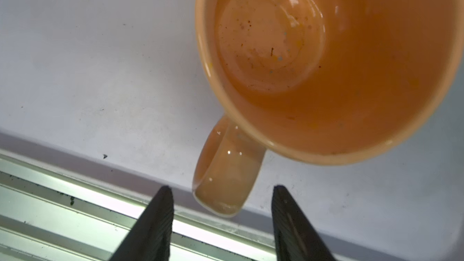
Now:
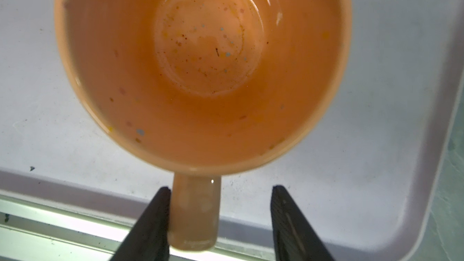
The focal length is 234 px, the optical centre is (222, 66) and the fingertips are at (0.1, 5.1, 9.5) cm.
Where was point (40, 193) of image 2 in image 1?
[112, 181]
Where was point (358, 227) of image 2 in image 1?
[412, 239]
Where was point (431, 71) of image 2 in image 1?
out of view
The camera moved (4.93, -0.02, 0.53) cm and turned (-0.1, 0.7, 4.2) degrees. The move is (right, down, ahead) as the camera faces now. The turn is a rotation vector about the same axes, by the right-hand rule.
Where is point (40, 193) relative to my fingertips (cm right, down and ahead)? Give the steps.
Match in image 1: (112, 181)
Lens distortion: small
Corrected for the turn = (112, 181) rotated by (0.1, -0.7, -4.2) degrees = (117, 189)
Shift in x = 117 - 40 = 77 px
Pixels from centre = 117 - 222 = -105 px
Depth = (focal length · move right - pixels from centre · move ahead) / shift = (234 · 4.93 - (-105) · 0.53) / 77 = (1153.62 - (-55.65)) / 77 = 1209.27 / 77 = 15.7 cm
Right of the camera ≈ -12.3 cm
Down from the camera ≈ 8.0 cm
From the fingertips = (right, down, depth) - fingertips = (-12.3, 8.0, 15.7) - (0.1, 5.1, 9.5) = (-12.4, 2.9, 6.2) cm
Between the fingers? no
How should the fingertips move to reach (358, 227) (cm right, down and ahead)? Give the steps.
Match in image 1: (412, 239)
Lens distortion: small
Corrected for the turn = (412, 239) rotated by (0.1, -0.7, -4.2) degrees = (419, 223)
Shift in x = 419 - 358 = 61 px
Pixels from centre = 419 - 222 = 197 px
Depth = (focal length · move right - pixels from centre · move ahead) / shift = (234 · 4.93 - 197 · 0.53) / 61 = (1153.62 - 104.41) / 61 = 1049.21 / 61 = 17.2 cm
Right of the camera ≈ 10.0 cm
Down from the camera ≈ 11.1 cm
From the fingertips = (right, down, depth) - fingertips = (10.0, 11.1, 17.2) - (0.1, 5.1, 9.5) = (9.9, 6.0, 7.7) cm
Between the fingers? no
